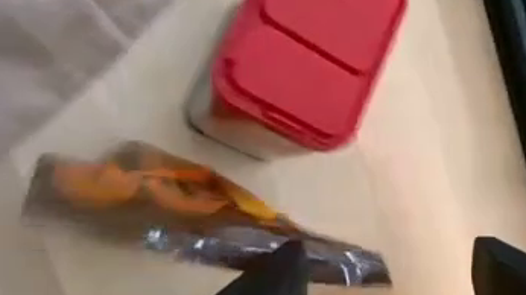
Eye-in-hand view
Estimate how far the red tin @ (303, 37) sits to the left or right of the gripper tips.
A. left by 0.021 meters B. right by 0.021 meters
A

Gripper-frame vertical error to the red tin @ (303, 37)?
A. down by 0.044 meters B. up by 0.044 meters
B

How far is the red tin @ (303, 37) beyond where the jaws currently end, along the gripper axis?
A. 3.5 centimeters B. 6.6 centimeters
B

